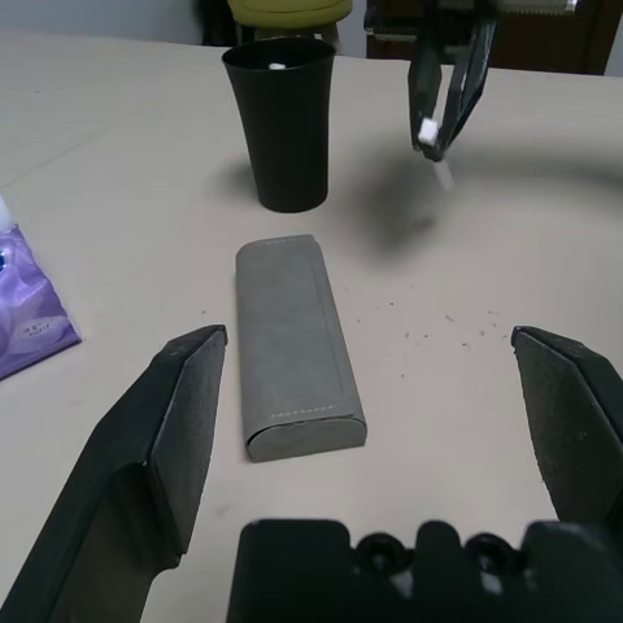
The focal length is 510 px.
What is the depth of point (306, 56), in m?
0.387
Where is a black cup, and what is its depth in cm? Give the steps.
Position in the image: (279, 122)
Edge pixels: (278, 38), (278, 212)
Apparent size = 212 - 38 = 174 px
Actual size ≈ 13.1 cm
Distance = focal length · actual size / apparent size = 510 · 13.1 / 174 = 38.4 cm
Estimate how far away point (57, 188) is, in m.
0.462
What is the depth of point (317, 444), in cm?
24.4
